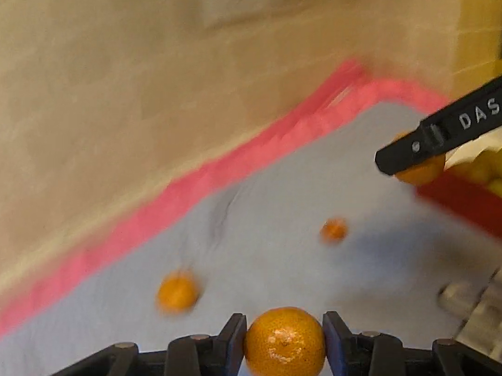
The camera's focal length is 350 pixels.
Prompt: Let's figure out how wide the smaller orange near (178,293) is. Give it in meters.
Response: 0.043 meters

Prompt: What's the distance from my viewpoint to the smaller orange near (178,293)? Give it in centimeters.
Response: 32.6 centimeters

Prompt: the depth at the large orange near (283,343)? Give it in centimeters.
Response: 12.6 centimeters

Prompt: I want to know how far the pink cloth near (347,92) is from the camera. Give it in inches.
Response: 23.1 inches

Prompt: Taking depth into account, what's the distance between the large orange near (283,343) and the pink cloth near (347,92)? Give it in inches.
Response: 22.1 inches

